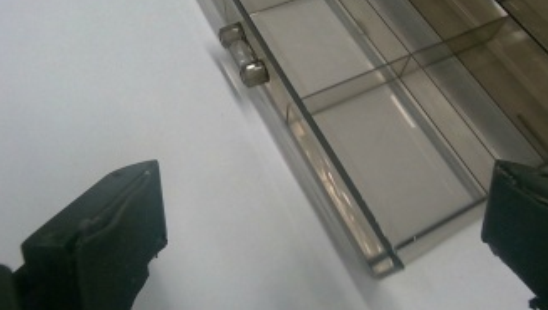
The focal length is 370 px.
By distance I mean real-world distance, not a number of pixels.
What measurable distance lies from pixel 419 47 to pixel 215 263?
0.16m

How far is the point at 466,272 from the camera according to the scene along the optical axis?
15.0 centimetres

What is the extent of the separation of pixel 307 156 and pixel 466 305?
0.09 meters

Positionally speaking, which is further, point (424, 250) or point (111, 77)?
point (111, 77)

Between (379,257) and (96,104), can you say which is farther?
(96,104)

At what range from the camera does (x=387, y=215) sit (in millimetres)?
158

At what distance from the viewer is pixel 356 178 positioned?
6.50 inches

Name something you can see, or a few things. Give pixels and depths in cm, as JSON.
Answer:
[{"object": "drawer", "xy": [406, 123], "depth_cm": 17.9}]

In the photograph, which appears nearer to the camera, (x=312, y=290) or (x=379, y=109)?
(x=312, y=290)

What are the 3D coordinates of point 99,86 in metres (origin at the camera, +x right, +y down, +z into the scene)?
(-0.083, -0.033, 0.179)

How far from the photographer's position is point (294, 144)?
0.17 m

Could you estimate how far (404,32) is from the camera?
20.5 centimetres

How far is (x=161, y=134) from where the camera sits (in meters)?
0.17

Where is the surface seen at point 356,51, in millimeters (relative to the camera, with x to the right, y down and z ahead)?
(45, -57, 198)

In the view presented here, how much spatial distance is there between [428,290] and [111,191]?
0.13 m

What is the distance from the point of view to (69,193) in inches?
6.16

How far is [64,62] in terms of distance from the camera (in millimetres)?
183

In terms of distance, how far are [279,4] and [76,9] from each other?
109 millimetres
